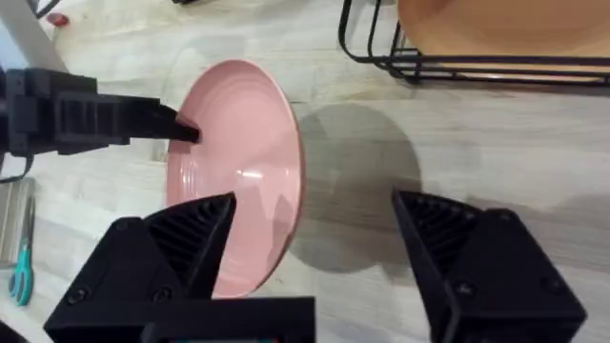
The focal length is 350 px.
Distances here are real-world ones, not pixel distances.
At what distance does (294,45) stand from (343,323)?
33.3 centimetres

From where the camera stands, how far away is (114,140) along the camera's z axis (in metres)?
0.27

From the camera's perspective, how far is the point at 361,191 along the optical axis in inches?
14.54

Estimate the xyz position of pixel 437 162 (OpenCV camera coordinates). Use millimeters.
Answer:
(123, -4, 336)

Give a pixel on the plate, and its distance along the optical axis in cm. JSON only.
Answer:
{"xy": [238, 167], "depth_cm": 28.8}

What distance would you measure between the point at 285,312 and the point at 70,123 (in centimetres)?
25.6

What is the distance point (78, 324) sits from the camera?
0.10 m

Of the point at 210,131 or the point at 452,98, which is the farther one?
the point at 452,98

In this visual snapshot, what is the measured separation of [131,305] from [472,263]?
0.11 metres

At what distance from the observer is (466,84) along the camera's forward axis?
1.092ft

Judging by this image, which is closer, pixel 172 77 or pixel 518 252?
pixel 518 252

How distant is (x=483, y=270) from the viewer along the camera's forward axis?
0.11 m

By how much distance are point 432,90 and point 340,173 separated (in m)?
0.13

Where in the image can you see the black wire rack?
(457,65)

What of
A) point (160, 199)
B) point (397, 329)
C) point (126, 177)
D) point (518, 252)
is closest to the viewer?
point (518, 252)

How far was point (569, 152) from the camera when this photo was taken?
0.28 meters

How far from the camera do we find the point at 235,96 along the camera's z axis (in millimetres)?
279

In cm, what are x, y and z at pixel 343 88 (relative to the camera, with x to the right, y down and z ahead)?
(3.9, -9.0, 39.9)

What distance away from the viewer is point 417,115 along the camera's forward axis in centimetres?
35.2
